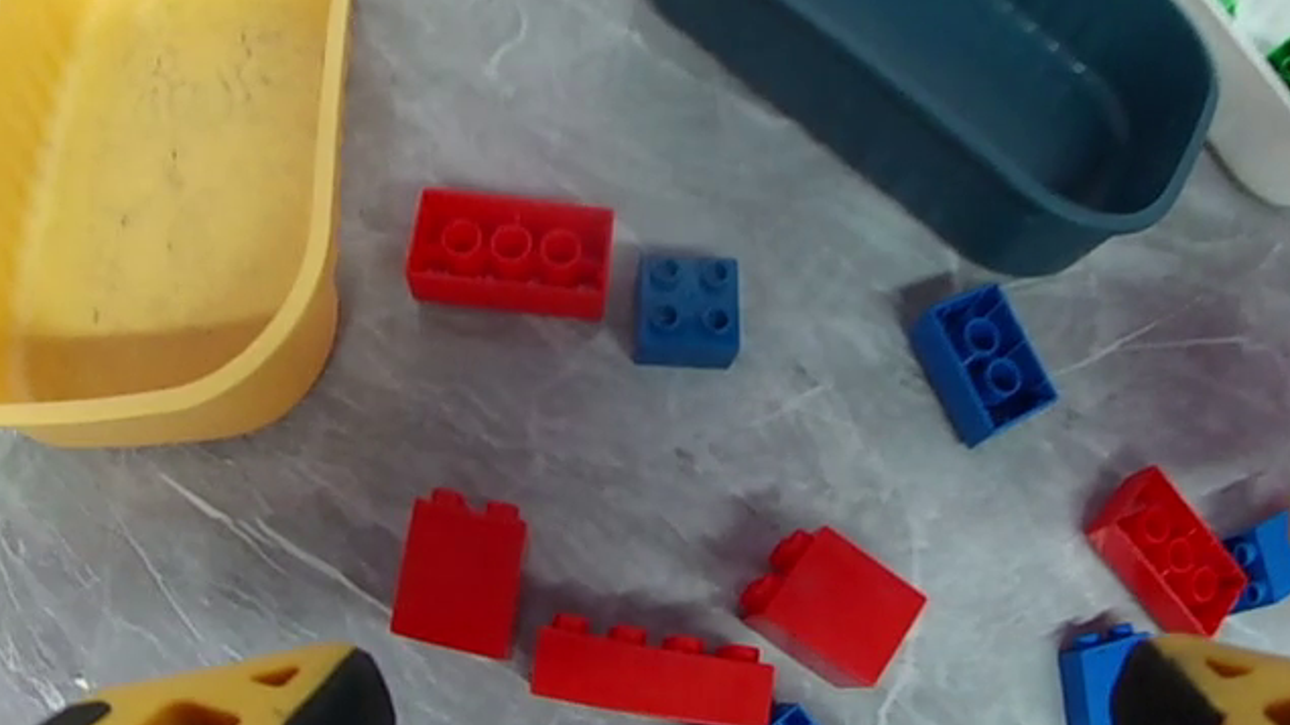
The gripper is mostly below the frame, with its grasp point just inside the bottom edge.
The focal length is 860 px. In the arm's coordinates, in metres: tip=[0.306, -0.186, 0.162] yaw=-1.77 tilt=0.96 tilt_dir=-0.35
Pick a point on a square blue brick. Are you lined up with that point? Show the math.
Square blue brick: pixel (687, 309)
Where the gripper would land if lowered straight down: (651, 685)
Gap right in the image ≈ 0.009 m
Gap up in the image ≈ 0.115 m
Image right, in the arm's axes = (cos(yaw), sin(yaw)) = (cos(-1.77), sin(-1.77)) = (-0.198, -0.980)
Image up, in the arm's axes = (-sin(yaw), cos(yaw)) = (0.980, -0.198)
Move = gap right * image right + gap up * image up = 0.009 * (-0.198, -0.980) + 0.115 * (0.980, -0.198) = (0.111, -0.032) m
New position = tip + move = (0.306, -0.186) + (0.111, -0.032) = (0.417, -0.218) m
Distance to move = sqrt(0.111^2 + (-0.032)^2) = 0.116 m
Lined up (within 0.02 m)? 0.116 >= 0.02, so no
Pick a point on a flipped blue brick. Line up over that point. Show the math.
Flipped blue brick: pixel (980, 364)
Where the gripper would land if lowered straight down: (651, 685)
Gap right in the image ≈ 0.111 m
Gap up in the image ≈ 0.106 m
Image right, in the arm's axes = (cos(yaw), sin(yaw)) = (cos(-1.77), sin(-1.77)) = (-0.198, -0.980)
Image up, in the arm's axes = (-sin(yaw), cos(yaw)) = (0.980, -0.198)
Move = gap right * image right + gap up * image up = 0.111 * (-0.198, -0.980) + 0.106 * (0.980, -0.198) = (0.082, -0.130) m
New position = tip + move = (0.306, -0.186) + (0.082, -0.130) = (0.388, -0.316) m
Distance to move = sqrt(0.082^2 + (-0.130)^2) = 0.154 m
Lined up already (within 0.02 m)? 0.154 >= 0.02, so no
